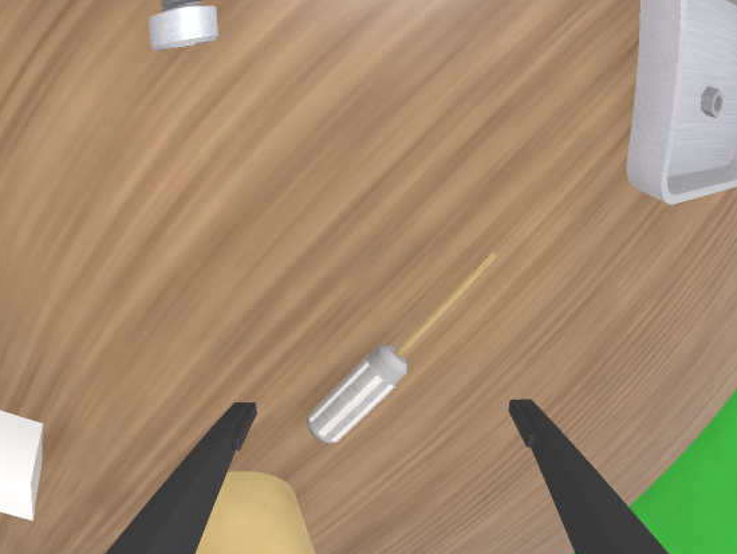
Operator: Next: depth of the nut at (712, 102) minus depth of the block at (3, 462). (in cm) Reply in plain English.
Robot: The nut at (712, 102) is farther from the camera than the block at (3, 462) by 6.3 centimeters.
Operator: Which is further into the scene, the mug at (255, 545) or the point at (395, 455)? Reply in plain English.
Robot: Comparing how far the mug at (255, 545) and the point at (395, 455) are from the camera, the farther is the point at (395, 455).
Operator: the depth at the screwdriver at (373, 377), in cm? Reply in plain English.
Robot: From where the picture was taken, the screwdriver at (373, 377) is about 17.3 centimeters away.
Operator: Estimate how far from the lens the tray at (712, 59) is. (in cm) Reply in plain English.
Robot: From the look of it, the tray at (712, 59) is 17.3 centimeters from the camera.
